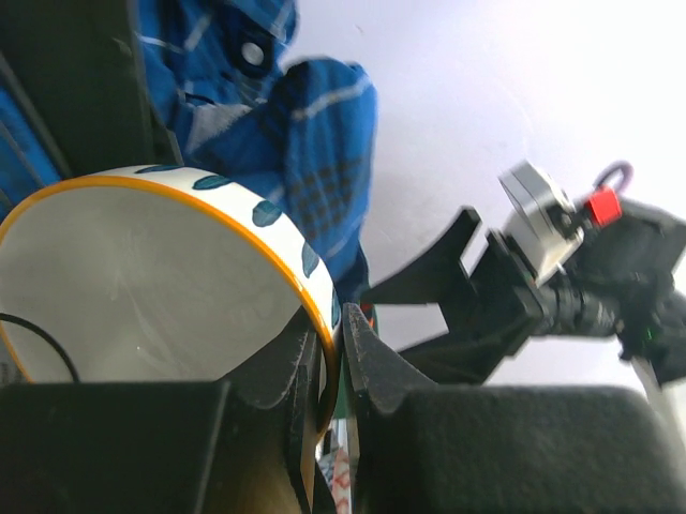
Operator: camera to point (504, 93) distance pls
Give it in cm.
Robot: About 54 centimeters from the camera.
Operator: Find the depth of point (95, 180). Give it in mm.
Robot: About 108 millimeters.
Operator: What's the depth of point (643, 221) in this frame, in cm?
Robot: The depth is 30 centimeters.
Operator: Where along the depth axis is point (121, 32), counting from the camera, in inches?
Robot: It's 5 inches away.
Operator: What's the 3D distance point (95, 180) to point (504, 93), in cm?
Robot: It comes to 55 centimeters.
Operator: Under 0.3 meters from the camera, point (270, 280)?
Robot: Yes.
